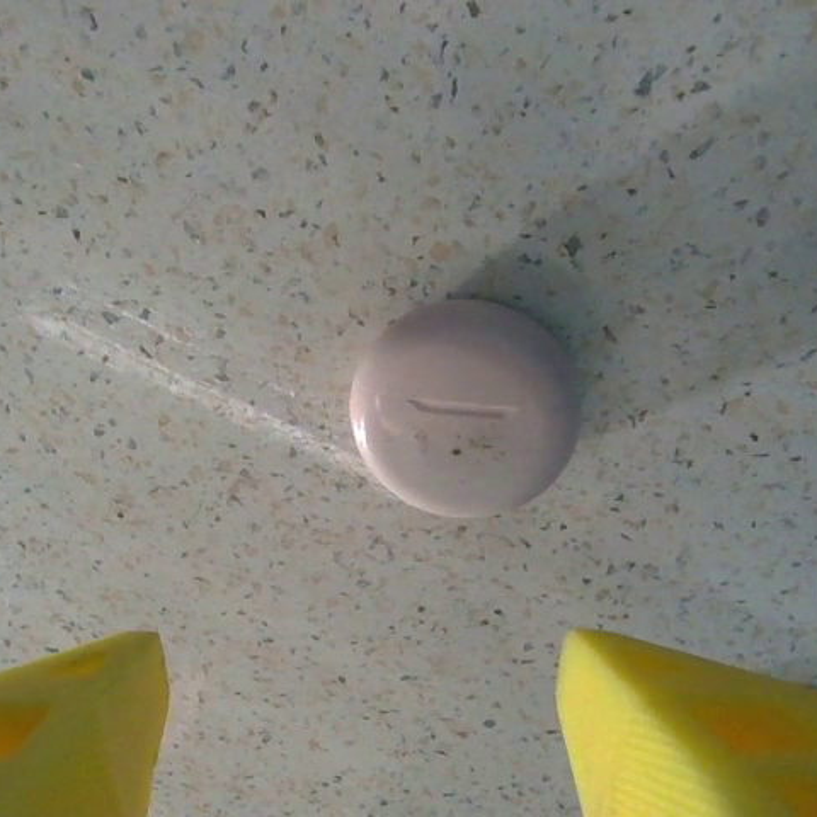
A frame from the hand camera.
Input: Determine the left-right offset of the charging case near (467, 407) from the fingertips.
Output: Close to 22 mm right.
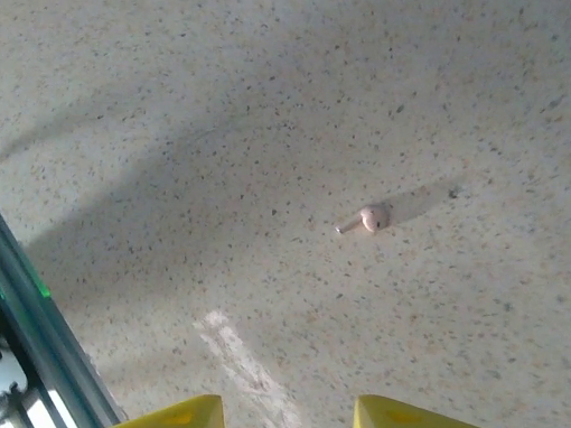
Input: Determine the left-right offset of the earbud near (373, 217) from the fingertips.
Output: Close to 55 mm right.
